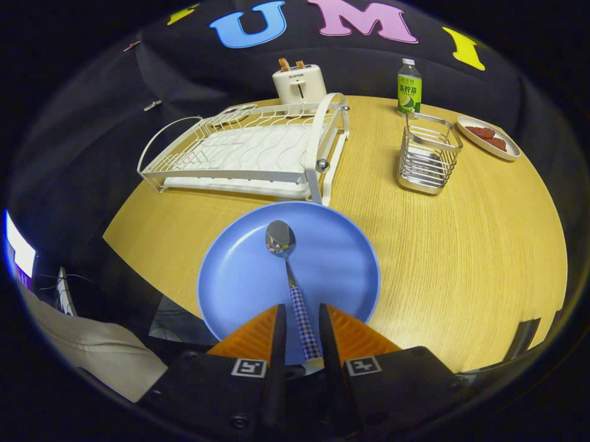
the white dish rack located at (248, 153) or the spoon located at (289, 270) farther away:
white dish rack
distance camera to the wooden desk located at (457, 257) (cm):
16.7
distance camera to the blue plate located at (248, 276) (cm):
21.7
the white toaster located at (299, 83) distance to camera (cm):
35.6
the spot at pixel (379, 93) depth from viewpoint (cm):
55.6
